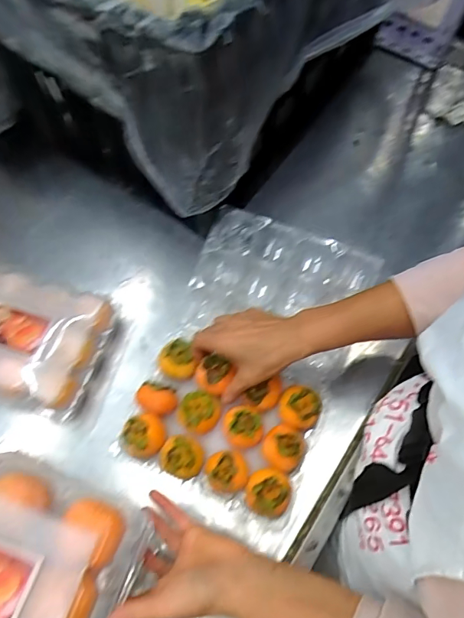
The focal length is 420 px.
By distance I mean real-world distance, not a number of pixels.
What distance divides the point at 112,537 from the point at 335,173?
584 millimetres

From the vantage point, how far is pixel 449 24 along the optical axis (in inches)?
27.83

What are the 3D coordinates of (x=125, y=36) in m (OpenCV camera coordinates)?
(-0.096, -0.242, 0.417)

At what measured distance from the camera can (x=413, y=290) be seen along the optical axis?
16.02 inches

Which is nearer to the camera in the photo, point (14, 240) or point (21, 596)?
point (21, 596)

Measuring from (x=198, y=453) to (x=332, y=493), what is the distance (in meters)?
0.155

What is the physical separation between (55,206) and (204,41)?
14.86 inches

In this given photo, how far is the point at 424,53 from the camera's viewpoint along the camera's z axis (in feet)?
2.435

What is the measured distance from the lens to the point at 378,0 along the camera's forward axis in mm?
603

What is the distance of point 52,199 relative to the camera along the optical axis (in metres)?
0.672

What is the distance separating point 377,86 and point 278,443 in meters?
0.611

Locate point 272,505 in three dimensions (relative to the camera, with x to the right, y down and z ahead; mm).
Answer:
(43, 209, 427)

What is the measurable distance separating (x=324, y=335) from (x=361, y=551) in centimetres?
21.2

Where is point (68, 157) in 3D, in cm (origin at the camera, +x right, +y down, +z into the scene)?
(-24.1, -21.7, 65.6)

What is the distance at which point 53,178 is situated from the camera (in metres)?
0.673

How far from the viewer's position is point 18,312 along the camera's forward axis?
0.523 metres

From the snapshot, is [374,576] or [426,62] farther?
[426,62]

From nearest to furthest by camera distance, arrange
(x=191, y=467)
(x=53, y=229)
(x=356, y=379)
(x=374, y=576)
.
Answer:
1. (x=374, y=576)
2. (x=191, y=467)
3. (x=356, y=379)
4. (x=53, y=229)

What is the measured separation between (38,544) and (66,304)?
0.293 meters

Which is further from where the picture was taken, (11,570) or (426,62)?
(426,62)

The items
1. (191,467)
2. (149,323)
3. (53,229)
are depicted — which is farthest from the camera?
(53,229)

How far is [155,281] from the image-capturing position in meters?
0.600

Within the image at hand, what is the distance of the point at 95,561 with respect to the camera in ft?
1.048
